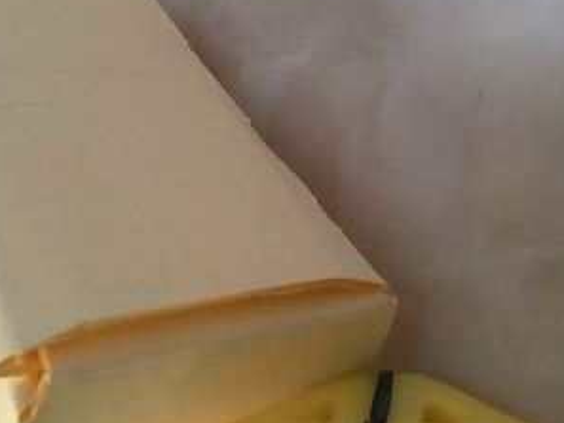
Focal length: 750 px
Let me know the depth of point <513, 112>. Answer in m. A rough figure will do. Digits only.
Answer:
0.08
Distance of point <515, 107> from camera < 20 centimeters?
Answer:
Yes.
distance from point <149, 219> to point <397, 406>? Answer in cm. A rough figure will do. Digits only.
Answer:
3
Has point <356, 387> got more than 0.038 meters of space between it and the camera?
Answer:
Yes.
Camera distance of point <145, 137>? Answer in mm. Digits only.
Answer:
95
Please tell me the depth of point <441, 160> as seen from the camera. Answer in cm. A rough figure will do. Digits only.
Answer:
9
